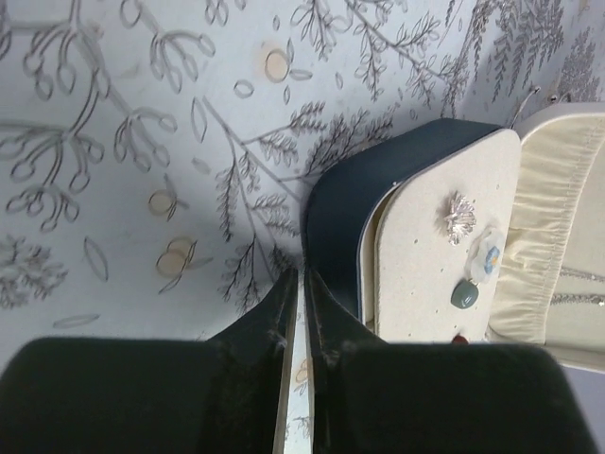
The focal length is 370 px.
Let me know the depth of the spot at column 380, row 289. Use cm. 13.5 cm
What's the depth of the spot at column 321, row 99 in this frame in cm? 13.0 cm
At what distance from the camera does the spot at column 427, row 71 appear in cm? 16.2 cm
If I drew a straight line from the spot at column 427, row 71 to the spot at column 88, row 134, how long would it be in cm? 13.9 cm
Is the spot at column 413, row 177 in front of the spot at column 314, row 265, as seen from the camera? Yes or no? Yes
